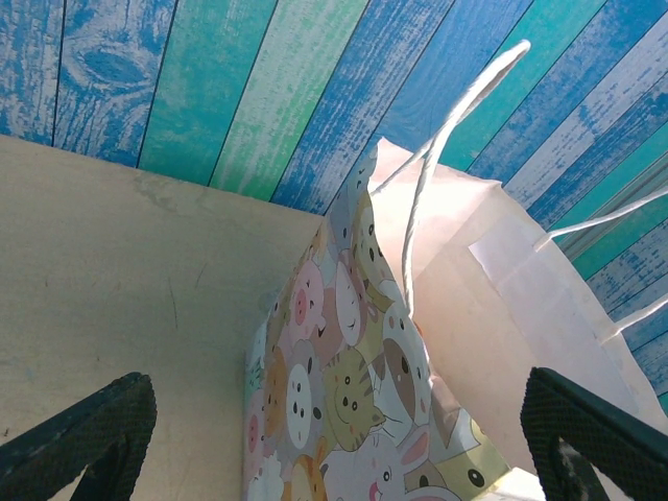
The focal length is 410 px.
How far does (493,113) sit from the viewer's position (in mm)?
606

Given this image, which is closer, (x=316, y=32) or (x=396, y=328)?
(x=396, y=328)

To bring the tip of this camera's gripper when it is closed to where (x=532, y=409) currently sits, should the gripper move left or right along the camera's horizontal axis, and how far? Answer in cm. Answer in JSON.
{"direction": "right", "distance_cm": 4.4}

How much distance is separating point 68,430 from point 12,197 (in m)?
0.449

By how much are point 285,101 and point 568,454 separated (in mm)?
514

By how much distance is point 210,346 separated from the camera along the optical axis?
0.403 meters

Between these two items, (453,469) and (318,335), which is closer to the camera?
(453,469)

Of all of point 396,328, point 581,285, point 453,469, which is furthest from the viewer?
point 581,285

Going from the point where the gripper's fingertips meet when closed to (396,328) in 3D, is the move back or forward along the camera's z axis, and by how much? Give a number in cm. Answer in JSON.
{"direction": "forward", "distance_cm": 7.2}

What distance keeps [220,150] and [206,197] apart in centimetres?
6.7

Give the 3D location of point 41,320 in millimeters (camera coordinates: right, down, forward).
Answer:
(-250, 59, 341)

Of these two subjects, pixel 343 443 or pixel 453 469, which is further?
pixel 343 443

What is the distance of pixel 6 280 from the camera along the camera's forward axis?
0.350m

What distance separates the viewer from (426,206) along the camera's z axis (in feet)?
0.982

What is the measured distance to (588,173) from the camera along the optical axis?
0.743 m

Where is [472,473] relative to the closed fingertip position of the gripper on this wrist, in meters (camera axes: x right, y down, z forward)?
(0.042, 0.036, 0.029)

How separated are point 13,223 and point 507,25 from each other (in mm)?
605

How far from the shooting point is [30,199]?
0.415m

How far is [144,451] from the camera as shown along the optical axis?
0.300ft

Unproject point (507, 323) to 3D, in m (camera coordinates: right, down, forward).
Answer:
(0.120, 0.050, 0.283)

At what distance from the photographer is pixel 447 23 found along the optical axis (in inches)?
19.58

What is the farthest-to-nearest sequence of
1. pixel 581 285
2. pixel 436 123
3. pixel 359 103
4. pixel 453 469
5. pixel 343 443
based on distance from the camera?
pixel 436 123, pixel 359 103, pixel 581 285, pixel 343 443, pixel 453 469

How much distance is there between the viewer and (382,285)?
178mm

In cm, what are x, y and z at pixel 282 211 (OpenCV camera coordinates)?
(-8.0, -5.9, 61.0)

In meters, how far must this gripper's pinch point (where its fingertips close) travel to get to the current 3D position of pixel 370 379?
0.103

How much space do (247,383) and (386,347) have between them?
0.239 metres

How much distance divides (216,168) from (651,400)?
0.527 metres
